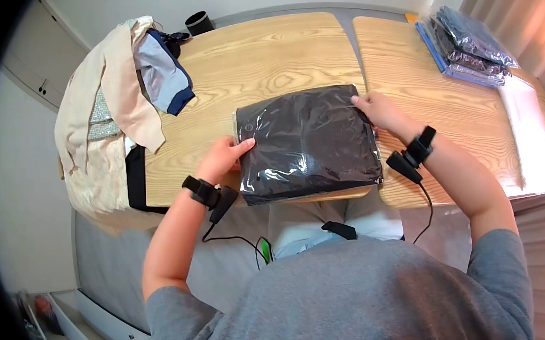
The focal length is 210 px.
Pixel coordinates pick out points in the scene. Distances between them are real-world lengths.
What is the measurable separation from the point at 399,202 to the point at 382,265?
190 millimetres

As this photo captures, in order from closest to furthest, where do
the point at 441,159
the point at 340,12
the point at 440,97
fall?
the point at 441,159 < the point at 440,97 < the point at 340,12

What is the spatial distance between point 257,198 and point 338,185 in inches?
5.69

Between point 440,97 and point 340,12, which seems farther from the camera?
point 340,12

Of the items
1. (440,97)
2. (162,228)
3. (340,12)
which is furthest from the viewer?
(340,12)

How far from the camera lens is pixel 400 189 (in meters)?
0.341

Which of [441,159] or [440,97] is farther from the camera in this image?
[440,97]

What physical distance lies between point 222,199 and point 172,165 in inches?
8.30

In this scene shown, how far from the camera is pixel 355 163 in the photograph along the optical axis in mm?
328

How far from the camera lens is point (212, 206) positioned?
1.174ft

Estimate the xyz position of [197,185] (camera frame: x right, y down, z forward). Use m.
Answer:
(-0.122, 0.024, 0.320)

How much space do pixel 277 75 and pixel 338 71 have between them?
0.488 ft

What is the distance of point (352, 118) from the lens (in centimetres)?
35.6

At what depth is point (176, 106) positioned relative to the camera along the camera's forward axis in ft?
1.652

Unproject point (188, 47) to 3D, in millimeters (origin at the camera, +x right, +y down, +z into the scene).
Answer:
(-307, -424, 594)

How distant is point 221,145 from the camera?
0.371 meters

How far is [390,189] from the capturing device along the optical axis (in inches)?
13.71

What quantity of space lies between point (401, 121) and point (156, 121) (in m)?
0.580

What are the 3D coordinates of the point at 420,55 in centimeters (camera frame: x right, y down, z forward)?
(40.4, -33.3, 40.8)

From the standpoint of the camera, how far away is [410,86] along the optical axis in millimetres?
385

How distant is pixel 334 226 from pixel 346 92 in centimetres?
31.6

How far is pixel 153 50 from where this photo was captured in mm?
506
